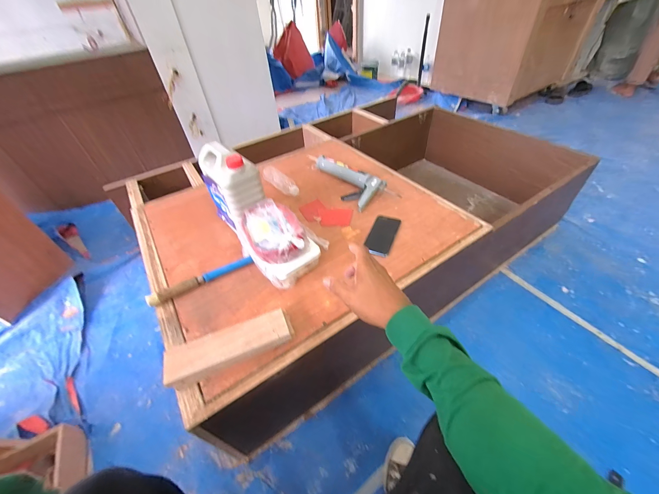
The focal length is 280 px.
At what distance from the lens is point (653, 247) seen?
3.666ft

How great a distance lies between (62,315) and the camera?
3.340ft

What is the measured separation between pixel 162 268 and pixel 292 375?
454mm

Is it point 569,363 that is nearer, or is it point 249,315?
point 249,315

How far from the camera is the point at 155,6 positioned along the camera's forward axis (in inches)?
47.87

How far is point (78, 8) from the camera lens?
1197 millimetres

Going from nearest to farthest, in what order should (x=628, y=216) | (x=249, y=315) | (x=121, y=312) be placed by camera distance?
1. (x=249, y=315)
2. (x=121, y=312)
3. (x=628, y=216)

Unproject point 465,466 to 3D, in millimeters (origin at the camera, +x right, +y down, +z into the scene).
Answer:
(140, 226, 286)

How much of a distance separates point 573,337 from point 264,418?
0.97 meters

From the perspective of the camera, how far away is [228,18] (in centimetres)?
141.7

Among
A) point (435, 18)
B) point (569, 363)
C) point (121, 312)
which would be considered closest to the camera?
point (569, 363)

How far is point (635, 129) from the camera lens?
172.6cm

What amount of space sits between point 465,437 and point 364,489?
1.721 ft

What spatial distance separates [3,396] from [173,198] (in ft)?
2.57

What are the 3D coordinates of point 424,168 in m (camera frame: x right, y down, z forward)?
(0.540, -0.445, 1.574)

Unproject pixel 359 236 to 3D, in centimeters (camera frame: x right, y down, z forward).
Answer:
(8.4, -3.0, 78.9)

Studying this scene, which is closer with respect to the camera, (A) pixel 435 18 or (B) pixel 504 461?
(B) pixel 504 461

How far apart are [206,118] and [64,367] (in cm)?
132.2

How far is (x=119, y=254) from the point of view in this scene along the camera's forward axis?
47.98 inches

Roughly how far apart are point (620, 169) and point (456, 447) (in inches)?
76.06

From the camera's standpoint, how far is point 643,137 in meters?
1.65

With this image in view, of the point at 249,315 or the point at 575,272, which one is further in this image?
the point at 575,272

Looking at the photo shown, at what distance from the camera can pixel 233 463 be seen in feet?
2.31
